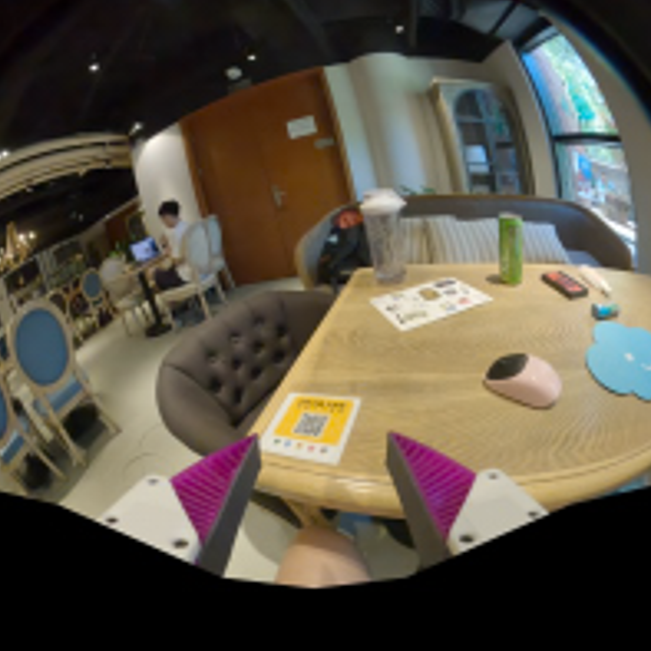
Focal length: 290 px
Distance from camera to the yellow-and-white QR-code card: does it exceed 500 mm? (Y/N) N
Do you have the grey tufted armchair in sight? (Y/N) Y
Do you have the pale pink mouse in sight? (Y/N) Y
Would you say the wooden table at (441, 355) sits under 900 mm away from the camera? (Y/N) Y
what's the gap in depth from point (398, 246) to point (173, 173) about 2401 mm
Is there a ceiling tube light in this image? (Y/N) N
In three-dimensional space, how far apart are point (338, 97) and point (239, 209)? about 1799 mm
